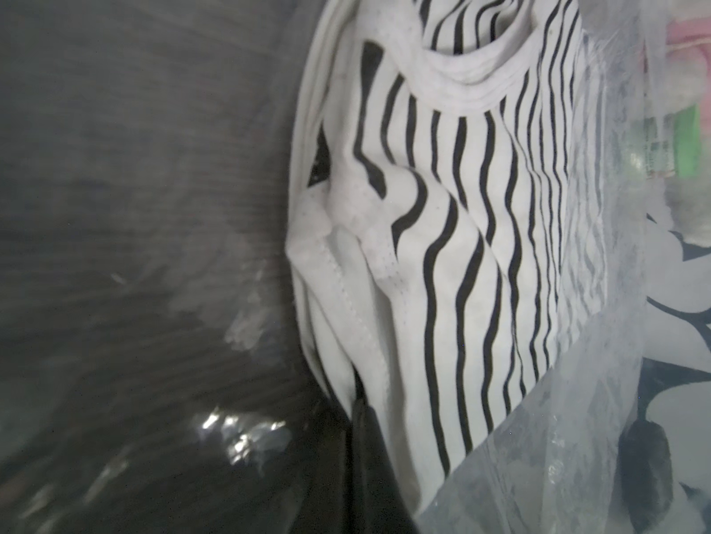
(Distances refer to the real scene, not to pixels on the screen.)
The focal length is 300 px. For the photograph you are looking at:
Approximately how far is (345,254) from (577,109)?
0.738ft

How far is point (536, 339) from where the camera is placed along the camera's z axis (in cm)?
18.3

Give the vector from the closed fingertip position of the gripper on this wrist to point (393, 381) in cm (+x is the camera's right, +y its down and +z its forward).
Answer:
(1.7, -1.3, 0.4)

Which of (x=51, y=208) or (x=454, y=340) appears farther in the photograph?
(x=454, y=340)

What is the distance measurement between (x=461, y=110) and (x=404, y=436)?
4.48 inches

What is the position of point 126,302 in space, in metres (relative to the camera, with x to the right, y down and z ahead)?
(-0.047, 0.007, 0.058)

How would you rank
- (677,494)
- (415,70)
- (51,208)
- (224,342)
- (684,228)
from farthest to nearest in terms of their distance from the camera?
(677,494) > (684,228) > (415,70) > (224,342) > (51,208)

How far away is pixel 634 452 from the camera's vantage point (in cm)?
38.9

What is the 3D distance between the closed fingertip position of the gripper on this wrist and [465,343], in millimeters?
65

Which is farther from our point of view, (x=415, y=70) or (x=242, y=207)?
(x=415, y=70)

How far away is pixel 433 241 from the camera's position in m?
0.11

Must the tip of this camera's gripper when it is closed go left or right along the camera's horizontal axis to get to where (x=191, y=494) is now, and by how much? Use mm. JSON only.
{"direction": "left", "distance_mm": 33}

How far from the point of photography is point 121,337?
2.29 inches

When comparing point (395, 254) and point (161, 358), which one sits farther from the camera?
point (395, 254)

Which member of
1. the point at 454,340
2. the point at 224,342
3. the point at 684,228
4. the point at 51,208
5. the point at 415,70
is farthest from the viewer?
the point at 684,228

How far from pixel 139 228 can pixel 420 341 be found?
0.295 feet

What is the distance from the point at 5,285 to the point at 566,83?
266 millimetres

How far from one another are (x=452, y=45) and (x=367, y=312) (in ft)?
0.32

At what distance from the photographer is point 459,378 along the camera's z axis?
0.426ft

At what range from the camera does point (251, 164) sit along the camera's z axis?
2.85 inches

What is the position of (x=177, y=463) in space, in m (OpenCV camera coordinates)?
(-0.041, 0.042, 0.066)

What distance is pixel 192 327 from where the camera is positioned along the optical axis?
0.07 meters

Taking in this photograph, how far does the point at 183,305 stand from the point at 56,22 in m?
0.05

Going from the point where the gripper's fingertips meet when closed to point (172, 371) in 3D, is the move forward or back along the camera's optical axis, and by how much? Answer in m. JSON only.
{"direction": "back", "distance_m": 0.032}

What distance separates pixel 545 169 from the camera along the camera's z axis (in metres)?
0.18

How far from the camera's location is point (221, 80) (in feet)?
0.22

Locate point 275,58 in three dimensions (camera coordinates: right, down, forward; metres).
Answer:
(-0.020, -0.049, 0.074)
